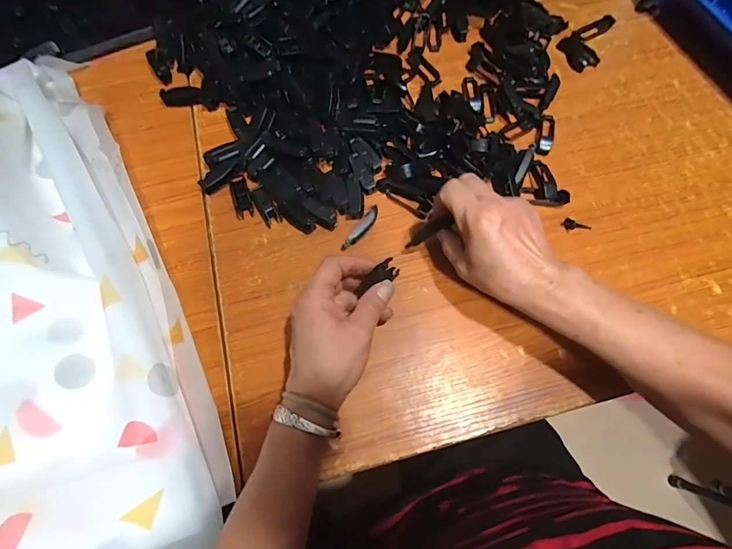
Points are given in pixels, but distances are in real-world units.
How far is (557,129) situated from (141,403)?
522mm

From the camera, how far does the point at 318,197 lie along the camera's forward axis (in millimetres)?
428

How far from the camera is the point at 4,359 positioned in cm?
34.0

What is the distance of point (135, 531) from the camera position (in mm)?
324

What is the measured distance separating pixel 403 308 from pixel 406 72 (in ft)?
1.00

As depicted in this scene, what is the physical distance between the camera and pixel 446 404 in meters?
0.37

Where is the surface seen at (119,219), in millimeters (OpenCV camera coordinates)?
(-265, -59, 430)

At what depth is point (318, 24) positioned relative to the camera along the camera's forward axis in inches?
18.94

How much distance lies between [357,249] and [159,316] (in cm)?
20.8

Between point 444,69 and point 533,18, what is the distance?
132 mm

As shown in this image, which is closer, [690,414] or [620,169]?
[690,414]

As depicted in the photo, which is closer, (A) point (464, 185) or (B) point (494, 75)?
(A) point (464, 185)

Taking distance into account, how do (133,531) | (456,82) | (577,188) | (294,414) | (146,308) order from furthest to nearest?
(456,82) → (577,188) → (146,308) → (133,531) → (294,414)

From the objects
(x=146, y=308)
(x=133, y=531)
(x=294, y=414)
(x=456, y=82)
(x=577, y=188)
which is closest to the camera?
(x=294, y=414)

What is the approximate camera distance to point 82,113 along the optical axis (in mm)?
441

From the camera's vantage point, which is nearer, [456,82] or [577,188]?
[577,188]

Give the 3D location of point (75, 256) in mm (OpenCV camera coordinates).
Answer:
(-297, -19, 408)

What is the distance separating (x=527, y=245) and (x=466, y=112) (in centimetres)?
21.2

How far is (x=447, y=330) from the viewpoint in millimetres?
391

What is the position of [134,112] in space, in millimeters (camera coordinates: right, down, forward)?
(-282, -198, 487)

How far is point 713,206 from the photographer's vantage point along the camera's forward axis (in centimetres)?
43.5

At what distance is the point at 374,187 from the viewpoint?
0.44m

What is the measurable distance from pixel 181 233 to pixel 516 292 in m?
0.34
